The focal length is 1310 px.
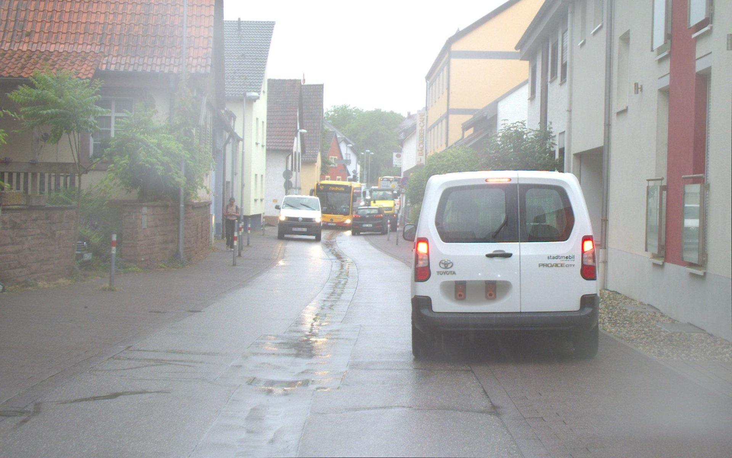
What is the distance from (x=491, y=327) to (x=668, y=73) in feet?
26.9

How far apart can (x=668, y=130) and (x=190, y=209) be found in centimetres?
1247

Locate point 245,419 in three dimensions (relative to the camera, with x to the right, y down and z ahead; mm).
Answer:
(-821, 1342, 9069)

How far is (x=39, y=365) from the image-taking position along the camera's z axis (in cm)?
1118

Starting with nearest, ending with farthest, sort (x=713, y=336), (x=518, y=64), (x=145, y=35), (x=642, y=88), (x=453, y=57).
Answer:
(x=713, y=336)
(x=642, y=88)
(x=145, y=35)
(x=518, y=64)
(x=453, y=57)

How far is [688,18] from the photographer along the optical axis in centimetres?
1745

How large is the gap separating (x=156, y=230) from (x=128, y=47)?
5445mm

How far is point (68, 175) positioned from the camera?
2769 centimetres

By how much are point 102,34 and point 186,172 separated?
15.0 ft

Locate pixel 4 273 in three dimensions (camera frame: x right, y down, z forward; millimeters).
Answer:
(-5200, 705, 18939)

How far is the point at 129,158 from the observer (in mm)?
26981

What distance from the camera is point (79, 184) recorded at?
2919 centimetres

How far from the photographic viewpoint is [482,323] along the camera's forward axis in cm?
1183

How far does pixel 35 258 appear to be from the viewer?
2027 centimetres

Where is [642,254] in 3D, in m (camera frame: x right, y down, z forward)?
(4.42, 0.47, 20.68)

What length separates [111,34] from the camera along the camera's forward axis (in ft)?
97.4

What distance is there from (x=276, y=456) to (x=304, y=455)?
18cm

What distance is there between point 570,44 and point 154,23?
10.1 m

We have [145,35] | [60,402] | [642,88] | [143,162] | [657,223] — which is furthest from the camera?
[145,35]

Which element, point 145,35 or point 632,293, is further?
point 145,35

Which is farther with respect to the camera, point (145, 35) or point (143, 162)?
point (145, 35)

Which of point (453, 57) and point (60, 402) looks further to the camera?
point (453, 57)

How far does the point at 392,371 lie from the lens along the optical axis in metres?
11.7
